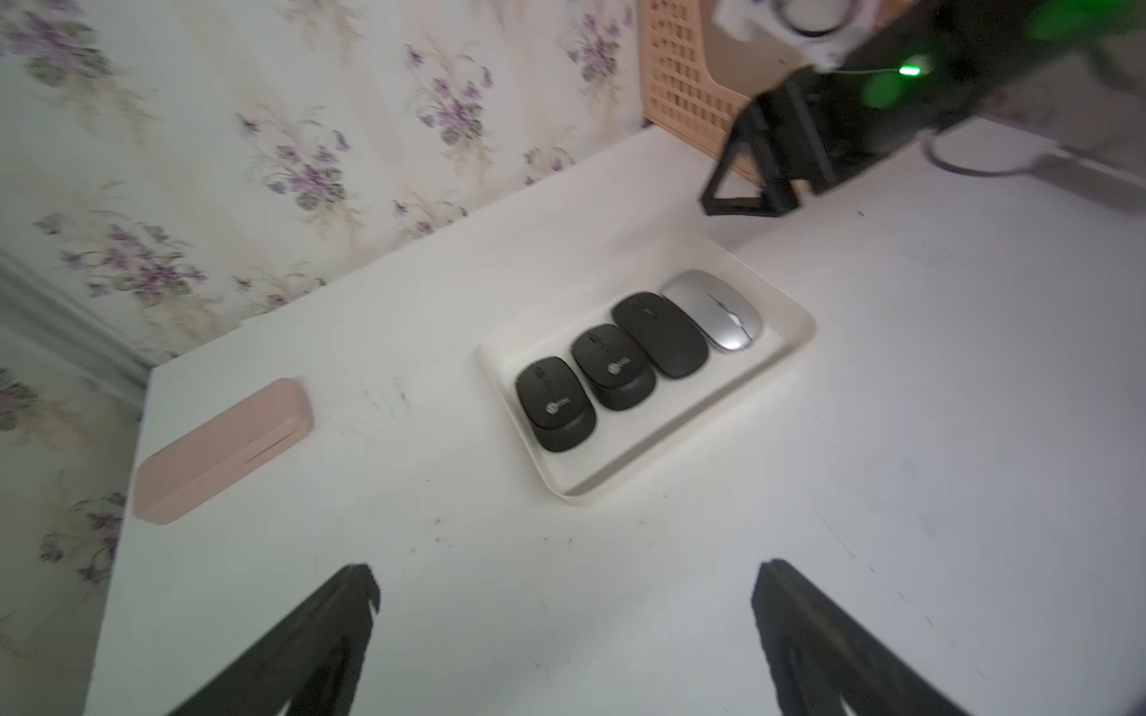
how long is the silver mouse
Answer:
10.6 centimeters
